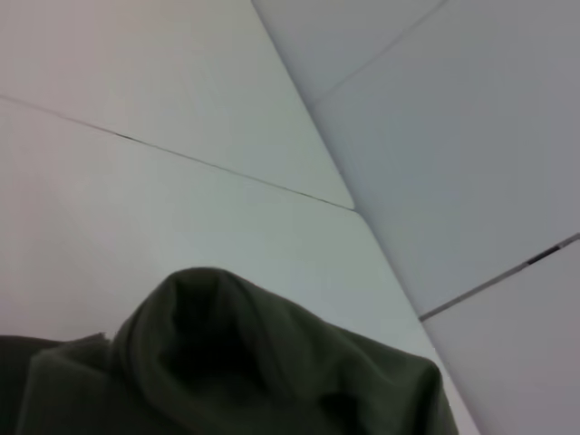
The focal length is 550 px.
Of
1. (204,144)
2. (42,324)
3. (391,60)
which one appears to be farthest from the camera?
(391,60)

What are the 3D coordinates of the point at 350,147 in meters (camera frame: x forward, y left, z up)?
(0.817, -0.098, 0.109)

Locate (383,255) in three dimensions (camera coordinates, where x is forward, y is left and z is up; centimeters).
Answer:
(77.5, -14.0, -4.8)

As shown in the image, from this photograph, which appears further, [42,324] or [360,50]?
[360,50]

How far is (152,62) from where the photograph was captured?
21.01 inches

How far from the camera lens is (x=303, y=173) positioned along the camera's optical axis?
69.6cm

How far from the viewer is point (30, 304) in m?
0.275

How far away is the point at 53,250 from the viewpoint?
12.02 inches

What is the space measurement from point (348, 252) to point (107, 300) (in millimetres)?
395

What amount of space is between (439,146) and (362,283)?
0.762ft

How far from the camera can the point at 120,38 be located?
1.667ft

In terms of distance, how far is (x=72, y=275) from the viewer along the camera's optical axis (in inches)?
12.09

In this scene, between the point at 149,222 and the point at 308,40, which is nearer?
the point at 149,222

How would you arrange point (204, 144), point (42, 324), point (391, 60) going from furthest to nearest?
point (391, 60) > point (204, 144) > point (42, 324)

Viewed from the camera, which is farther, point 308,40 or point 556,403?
point 308,40

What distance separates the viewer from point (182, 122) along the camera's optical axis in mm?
513

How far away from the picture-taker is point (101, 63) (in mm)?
456

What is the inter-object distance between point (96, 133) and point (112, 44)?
131 millimetres

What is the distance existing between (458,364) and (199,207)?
441mm

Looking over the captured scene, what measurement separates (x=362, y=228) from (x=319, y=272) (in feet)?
0.699

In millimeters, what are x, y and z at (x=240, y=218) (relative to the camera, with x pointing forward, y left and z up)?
(498, 39, 2)

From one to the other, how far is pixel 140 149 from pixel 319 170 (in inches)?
14.12

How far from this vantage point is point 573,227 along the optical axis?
661mm
